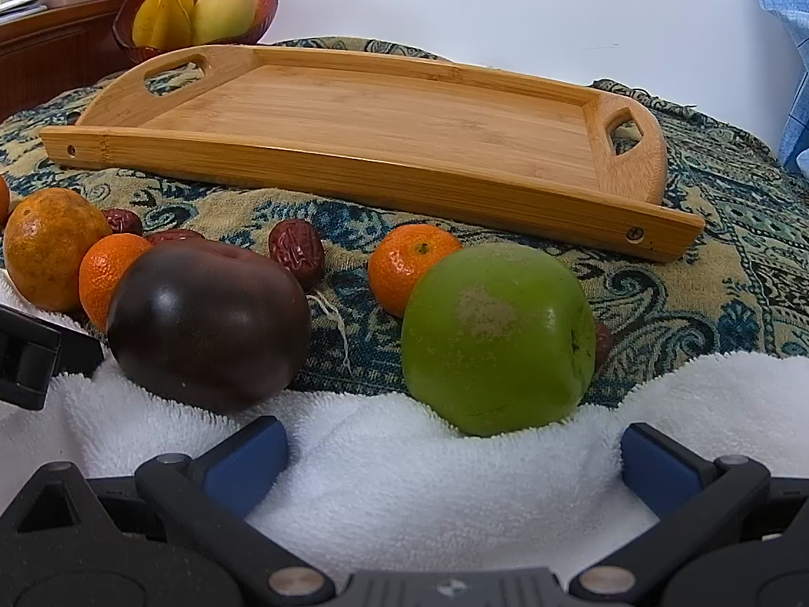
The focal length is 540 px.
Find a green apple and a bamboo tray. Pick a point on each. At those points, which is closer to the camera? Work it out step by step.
Green apple: at (497, 332), depth ≈ 13.6 cm
Bamboo tray: at (514, 152), depth ≈ 31.1 cm
Compare the depths: 13.6 < 31.1
Closer: green apple
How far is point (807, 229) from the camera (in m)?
0.34
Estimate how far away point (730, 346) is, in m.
0.20
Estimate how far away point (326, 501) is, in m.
0.11
